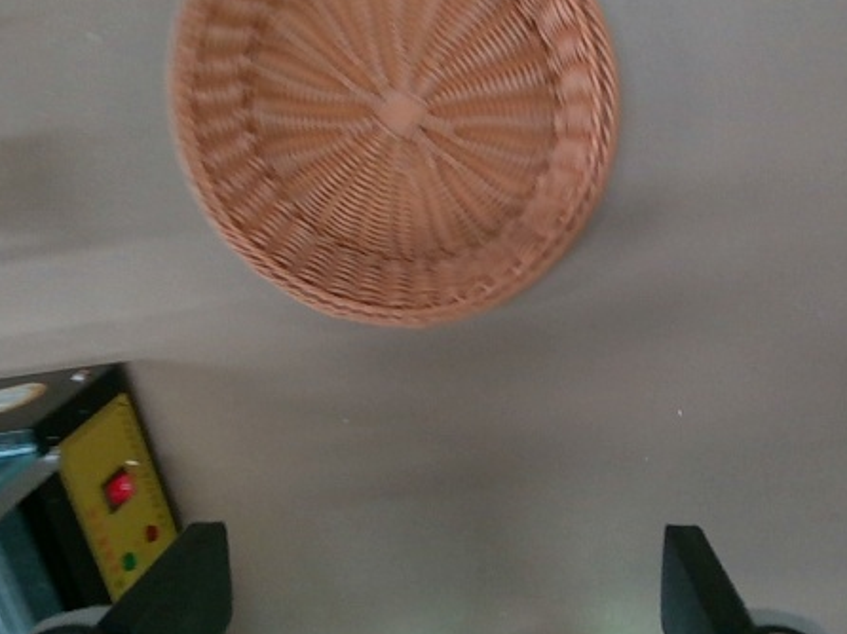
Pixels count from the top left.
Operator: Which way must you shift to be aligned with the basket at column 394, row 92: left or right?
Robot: left
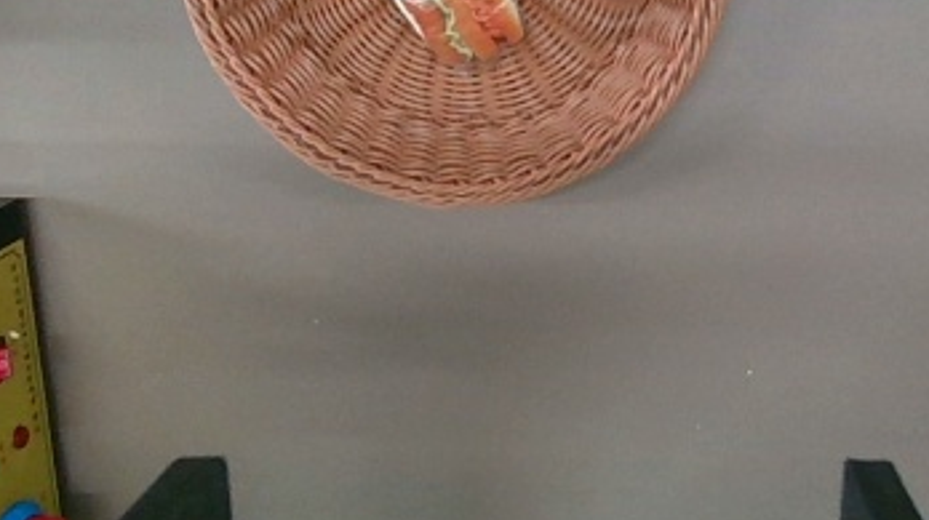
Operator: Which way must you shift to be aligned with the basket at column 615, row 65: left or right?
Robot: right
